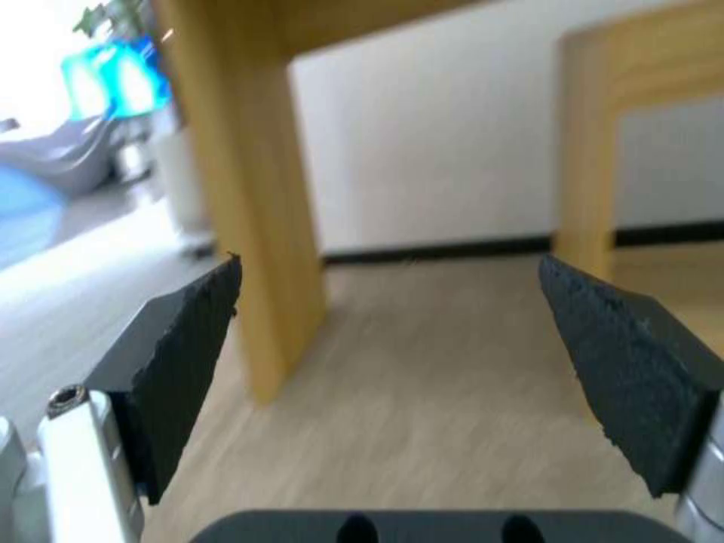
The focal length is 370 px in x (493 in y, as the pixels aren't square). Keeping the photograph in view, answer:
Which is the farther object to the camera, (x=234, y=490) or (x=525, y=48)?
(x=525, y=48)

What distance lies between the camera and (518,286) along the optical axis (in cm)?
106.3

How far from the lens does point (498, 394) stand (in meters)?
0.731

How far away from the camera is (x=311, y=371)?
0.934m

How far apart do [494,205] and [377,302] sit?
1.498 feet

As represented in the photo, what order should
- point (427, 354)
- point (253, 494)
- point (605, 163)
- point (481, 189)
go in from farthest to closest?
point (481, 189), point (427, 354), point (253, 494), point (605, 163)

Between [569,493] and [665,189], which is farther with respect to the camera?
[665,189]

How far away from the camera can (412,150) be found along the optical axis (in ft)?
4.062

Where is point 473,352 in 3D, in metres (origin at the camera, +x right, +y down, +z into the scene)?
(0.261, 0.142, 0.857)

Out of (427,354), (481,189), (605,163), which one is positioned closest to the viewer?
(605,163)

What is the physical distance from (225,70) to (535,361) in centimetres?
79.6

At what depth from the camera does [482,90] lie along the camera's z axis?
1120 millimetres

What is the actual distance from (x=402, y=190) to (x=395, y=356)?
0.532 meters

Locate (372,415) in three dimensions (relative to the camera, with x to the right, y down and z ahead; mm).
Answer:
(20, 224, 762)

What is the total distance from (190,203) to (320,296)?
1.177 meters

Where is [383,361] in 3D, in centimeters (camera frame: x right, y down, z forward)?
(5.0, 16.6, 90.5)

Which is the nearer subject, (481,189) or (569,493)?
(569,493)

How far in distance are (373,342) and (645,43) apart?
2.378 ft

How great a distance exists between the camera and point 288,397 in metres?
0.866

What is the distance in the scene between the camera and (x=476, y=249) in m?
1.258

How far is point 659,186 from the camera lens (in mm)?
1008

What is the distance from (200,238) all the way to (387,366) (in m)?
1.431

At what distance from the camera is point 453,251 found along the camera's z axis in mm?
1286
